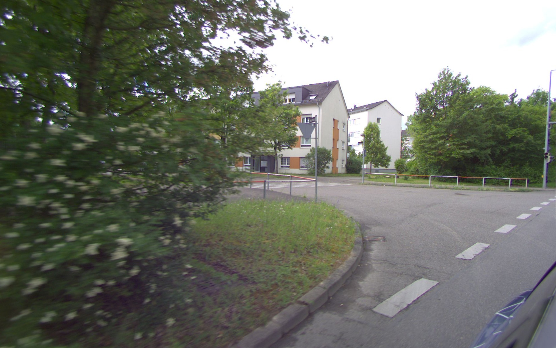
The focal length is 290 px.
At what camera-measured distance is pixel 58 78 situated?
215 cm

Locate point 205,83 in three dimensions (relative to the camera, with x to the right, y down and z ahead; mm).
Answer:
(-638, -779, 2663)

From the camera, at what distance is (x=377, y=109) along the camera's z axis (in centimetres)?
6143

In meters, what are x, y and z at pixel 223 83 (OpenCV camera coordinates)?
(-0.30, -0.50, 1.70)

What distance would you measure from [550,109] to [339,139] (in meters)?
22.7

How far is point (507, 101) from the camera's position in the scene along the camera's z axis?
105ft

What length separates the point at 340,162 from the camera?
43.1 m

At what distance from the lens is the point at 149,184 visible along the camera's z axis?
2.60 metres

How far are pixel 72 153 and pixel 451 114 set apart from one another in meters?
30.2

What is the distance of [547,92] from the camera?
36430mm

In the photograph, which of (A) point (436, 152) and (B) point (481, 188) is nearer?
(B) point (481, 188)

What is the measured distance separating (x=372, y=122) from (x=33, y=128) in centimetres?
5161

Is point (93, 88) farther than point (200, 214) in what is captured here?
No

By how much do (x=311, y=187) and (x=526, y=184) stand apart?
23357 mm

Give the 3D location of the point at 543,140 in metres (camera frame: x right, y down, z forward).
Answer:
(25.62, -2.74, 27.35)

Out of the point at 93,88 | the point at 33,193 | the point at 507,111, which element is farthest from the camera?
the point at 507,111

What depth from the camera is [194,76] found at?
2.39 meters

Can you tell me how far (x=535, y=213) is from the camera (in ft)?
32.4

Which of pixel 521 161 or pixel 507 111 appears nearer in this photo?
pixel 507 111

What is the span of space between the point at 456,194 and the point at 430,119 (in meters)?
17.3

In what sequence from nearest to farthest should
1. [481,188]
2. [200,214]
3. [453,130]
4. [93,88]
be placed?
[93,88] → [200,214] → [481,188] → [453,130]

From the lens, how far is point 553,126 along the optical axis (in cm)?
2923

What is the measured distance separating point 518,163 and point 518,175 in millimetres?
3674
